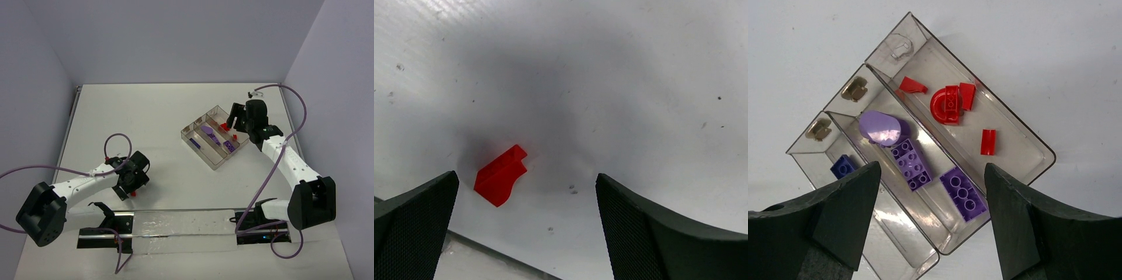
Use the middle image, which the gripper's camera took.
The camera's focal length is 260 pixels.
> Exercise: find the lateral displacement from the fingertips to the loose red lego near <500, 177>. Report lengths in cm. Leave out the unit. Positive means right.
-1.3
